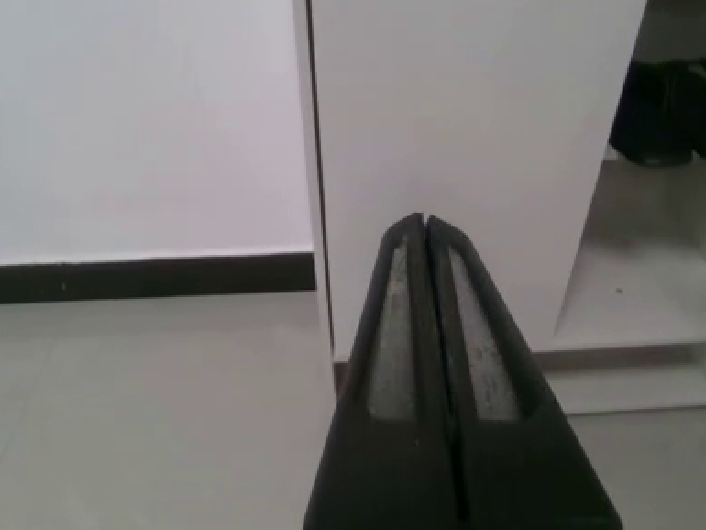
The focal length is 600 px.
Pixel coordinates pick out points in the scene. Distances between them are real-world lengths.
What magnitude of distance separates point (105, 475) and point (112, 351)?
0.163 meters

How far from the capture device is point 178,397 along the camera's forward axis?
2.263 feet

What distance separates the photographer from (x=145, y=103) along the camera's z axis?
2.108 feet

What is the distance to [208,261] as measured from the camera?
0.761 m

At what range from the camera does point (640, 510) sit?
0.589 meters

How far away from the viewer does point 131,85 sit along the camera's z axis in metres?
0.630

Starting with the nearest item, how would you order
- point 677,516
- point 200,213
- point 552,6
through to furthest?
point 552,6, point 677,516, point 200,213

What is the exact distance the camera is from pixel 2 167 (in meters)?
0.678

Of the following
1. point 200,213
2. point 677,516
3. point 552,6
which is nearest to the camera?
point 552,6

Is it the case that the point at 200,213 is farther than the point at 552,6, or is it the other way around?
the point at 200,213

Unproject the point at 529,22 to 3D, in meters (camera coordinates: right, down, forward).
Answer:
(0.113, -0.156, 0.375)

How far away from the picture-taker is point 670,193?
713 millimetres

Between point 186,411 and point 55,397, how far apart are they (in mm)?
155

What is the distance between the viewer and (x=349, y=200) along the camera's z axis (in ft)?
1.481

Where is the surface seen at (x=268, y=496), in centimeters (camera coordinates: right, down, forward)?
(-8.6, 23.6, 60.6)

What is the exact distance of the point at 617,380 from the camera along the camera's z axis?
0.685 m

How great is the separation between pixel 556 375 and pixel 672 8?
16.29 inches

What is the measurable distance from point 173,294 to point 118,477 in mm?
245

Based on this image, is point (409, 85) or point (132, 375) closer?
point (409, 85)

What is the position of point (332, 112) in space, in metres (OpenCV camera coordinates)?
(-0.014, -0.104, 0.404)

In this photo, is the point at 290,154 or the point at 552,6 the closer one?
the point at 552,6

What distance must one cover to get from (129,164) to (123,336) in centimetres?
21.7

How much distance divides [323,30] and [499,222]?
208 mm
